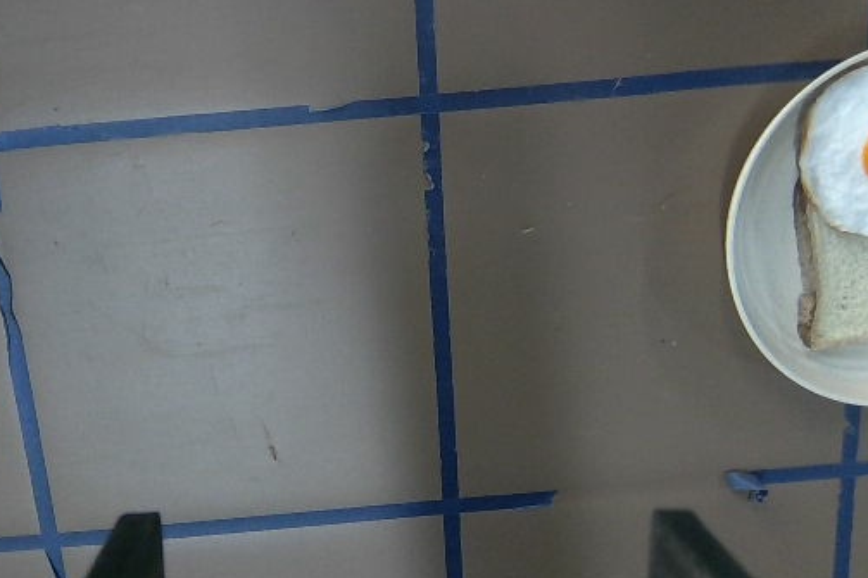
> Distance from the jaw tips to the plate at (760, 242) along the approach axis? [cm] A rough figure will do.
28 cm
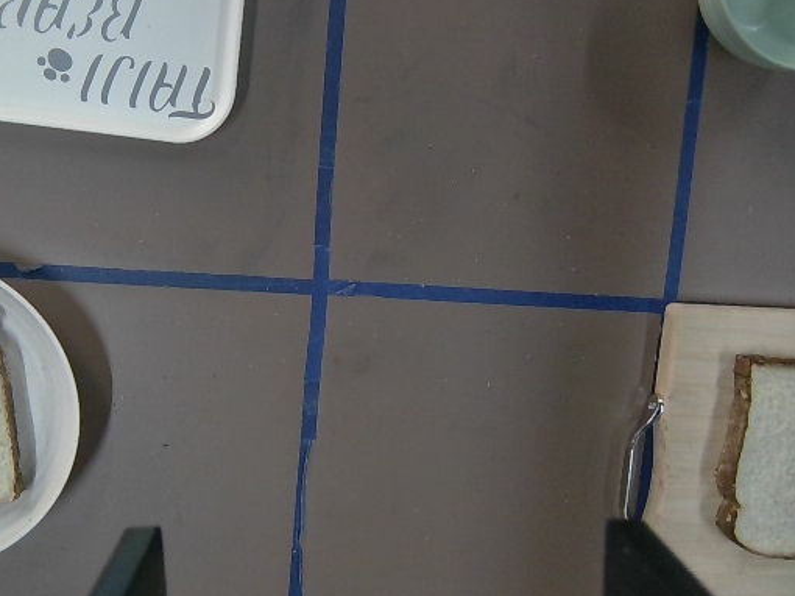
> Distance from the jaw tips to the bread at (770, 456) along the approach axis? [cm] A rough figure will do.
32 cm
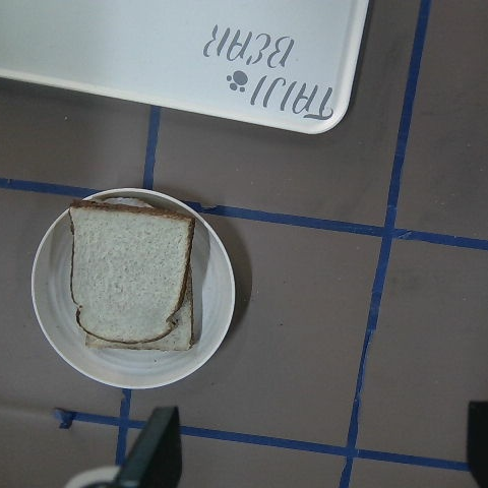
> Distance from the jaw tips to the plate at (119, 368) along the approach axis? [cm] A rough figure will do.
32 cm
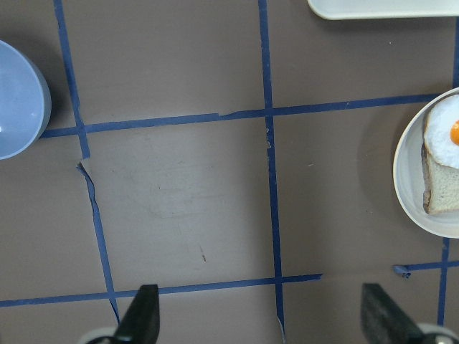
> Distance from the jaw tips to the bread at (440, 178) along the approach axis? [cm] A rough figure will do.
27 cm
